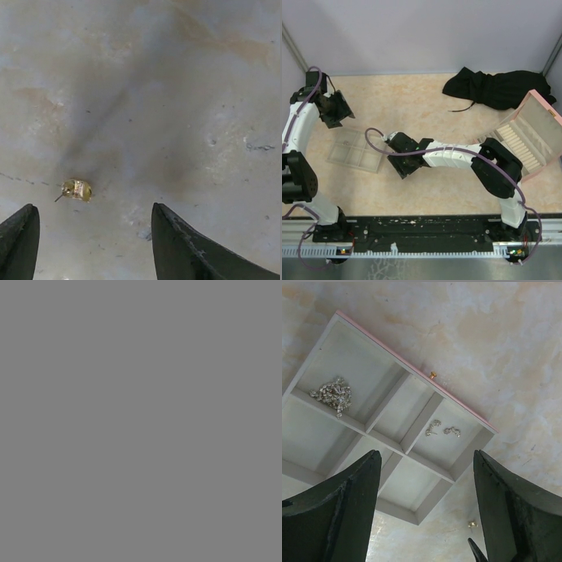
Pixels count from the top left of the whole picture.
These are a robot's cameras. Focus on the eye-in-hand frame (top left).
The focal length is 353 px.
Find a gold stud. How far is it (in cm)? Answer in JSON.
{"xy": [76, 190], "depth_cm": 16.3}
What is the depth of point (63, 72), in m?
0.147
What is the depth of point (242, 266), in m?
0.085
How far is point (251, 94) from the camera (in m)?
0.141
